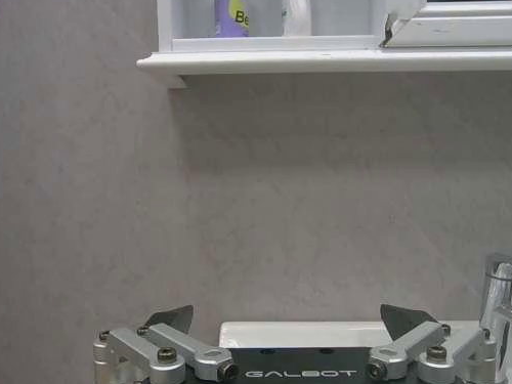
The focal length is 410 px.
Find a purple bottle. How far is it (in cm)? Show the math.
Position in the image: (229, 0)
Endpoints: (215, 3), (246, 3)
Apparent size = 246 - 215 = 31 px
Actual size ≈ 3.8 cm
Depth = focal length * actual size / apparent size = 410 * 3.8 / 31 = 50.3 cm
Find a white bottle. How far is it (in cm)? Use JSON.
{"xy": [297, 2], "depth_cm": 53.3}
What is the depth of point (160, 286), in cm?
65.4
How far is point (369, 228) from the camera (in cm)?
62.5
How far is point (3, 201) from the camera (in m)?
0.647
